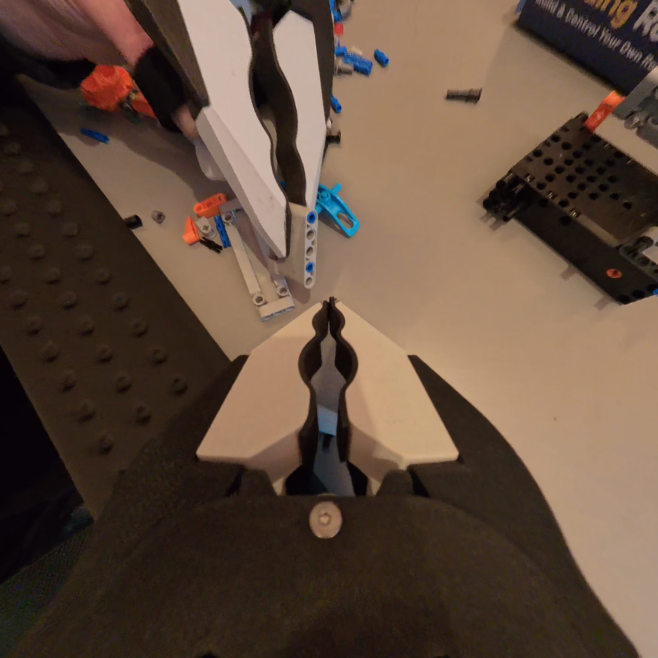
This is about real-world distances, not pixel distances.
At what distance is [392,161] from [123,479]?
0.750 ft

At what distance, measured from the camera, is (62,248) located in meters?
0.177

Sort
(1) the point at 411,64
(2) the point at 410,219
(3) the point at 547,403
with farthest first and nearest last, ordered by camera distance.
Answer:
1. (1) the point at 411,64
2. (2) the point at 410,219
3. (3) the point at 547,403

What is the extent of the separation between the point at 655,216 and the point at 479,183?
0.095 m

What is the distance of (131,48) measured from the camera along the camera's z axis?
11.3 cm

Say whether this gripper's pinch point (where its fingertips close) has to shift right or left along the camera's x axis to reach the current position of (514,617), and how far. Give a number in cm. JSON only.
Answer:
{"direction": "right", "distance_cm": 2.6}

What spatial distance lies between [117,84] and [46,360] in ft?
0.717

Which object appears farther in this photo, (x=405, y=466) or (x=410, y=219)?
(x=410, y=219)

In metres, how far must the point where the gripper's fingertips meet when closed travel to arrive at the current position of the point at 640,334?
0.185

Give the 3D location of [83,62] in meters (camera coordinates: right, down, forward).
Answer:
(-0.157, -0.171, 0.177)

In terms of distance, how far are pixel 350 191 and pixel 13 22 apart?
7.80 inches

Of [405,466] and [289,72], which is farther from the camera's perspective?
[289,72]

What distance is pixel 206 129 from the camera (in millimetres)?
111

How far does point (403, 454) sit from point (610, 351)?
0.585ft

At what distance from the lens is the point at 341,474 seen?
0.156 metres

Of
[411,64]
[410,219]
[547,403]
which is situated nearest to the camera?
[547,403]

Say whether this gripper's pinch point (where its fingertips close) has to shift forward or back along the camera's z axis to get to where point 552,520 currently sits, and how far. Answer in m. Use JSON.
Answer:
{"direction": "back", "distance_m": 0.099}

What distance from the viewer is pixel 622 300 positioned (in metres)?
0.165

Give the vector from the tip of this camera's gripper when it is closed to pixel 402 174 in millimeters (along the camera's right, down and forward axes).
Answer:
(52, -96, 46)

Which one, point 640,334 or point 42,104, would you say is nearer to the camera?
point 640,334

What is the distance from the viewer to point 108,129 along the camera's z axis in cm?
22.2

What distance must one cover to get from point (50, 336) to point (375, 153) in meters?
0.244

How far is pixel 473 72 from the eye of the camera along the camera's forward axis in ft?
0.705

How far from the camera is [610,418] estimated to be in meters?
0.154

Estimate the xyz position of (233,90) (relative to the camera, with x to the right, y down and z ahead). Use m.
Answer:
(-0.038, -0.094, 0.109)

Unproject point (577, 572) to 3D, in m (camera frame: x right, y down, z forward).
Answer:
(0.042, 0.041, 0.047)

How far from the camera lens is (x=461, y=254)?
0.597 ft
